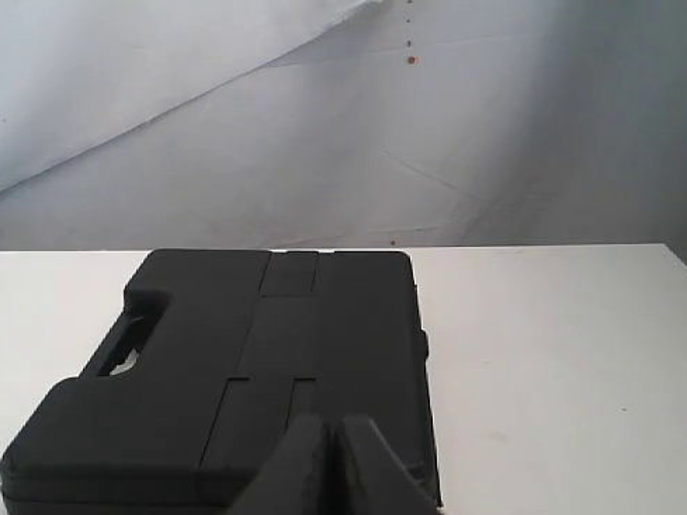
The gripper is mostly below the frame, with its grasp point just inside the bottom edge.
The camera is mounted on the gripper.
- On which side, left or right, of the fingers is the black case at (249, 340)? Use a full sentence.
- The lateral correction needed for the black case at (249, 340) is to the left.
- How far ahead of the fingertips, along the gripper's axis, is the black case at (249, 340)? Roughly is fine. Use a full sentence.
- Along where the gripper points, the separation between its tips and the black case at (249, 340) is 30 centimetres.
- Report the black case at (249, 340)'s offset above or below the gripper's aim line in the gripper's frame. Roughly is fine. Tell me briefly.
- You'd move 10 centimetres down.
